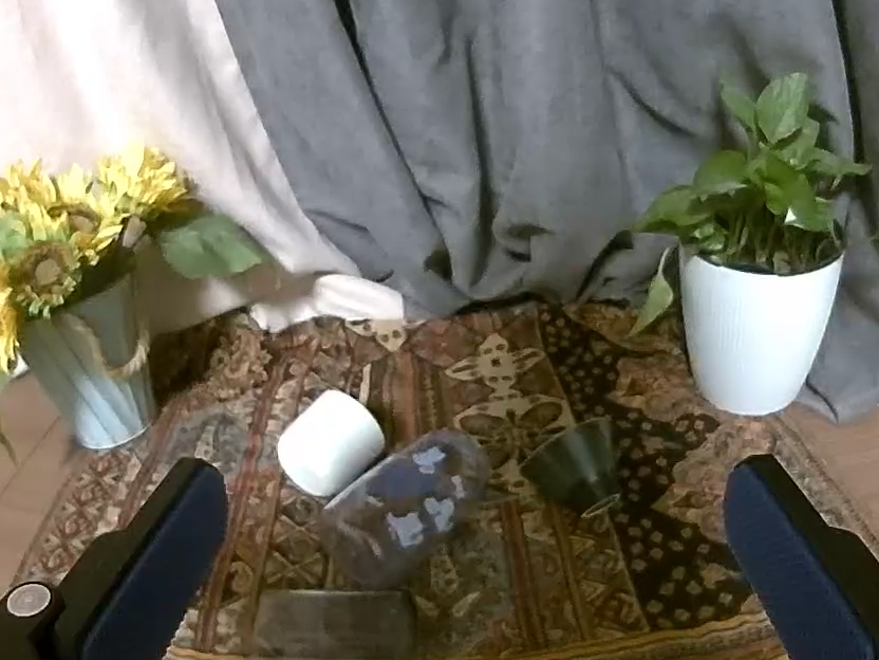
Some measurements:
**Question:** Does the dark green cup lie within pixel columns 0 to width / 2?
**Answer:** No.

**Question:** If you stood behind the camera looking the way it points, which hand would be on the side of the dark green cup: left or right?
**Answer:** Right.

